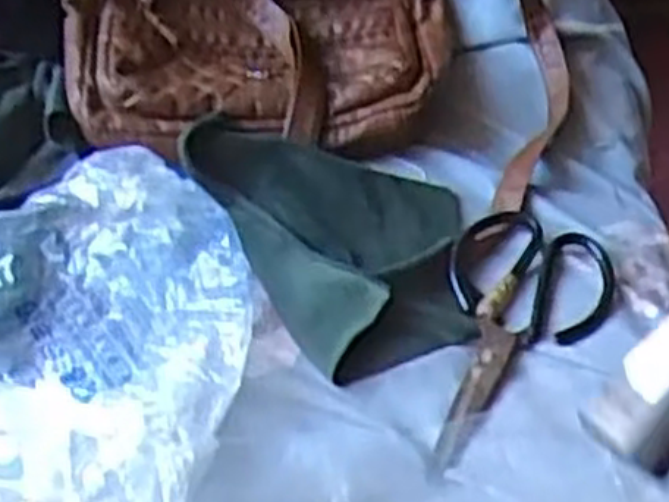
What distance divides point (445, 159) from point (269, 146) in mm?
135

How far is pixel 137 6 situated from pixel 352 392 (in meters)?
0.38

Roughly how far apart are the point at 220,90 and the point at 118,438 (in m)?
0.30

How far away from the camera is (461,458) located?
26.61 inches

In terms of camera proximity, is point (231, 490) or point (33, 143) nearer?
point (231, 490)

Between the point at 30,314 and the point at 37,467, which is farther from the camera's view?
the point at 30,314

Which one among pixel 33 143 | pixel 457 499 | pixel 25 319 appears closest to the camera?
pixel 457 499

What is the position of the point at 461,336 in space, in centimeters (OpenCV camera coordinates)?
(8.6, 5.8, 73.5)

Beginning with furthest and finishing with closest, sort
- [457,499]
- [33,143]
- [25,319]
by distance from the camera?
[33,143], [25,319], [457,499]

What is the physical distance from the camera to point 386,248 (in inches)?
31.03

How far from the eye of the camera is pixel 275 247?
2.576ft

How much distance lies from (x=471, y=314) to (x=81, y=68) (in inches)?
13.76

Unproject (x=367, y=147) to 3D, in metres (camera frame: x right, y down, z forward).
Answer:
(0.026, -0.077, 0.832)

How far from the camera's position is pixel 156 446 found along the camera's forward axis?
2.198 feet

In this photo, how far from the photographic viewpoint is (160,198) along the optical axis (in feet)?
2.60

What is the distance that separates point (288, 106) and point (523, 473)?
1.113 ft

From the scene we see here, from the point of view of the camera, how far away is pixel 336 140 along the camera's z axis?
32.69 inches

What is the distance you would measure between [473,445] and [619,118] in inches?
14.41

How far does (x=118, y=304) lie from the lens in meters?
0.76

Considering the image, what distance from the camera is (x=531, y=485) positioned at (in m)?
0.66

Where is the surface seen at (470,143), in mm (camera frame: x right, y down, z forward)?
(106, -84, 856)

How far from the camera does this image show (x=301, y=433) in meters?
0.70

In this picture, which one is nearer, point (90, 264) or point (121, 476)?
point (121, 476)
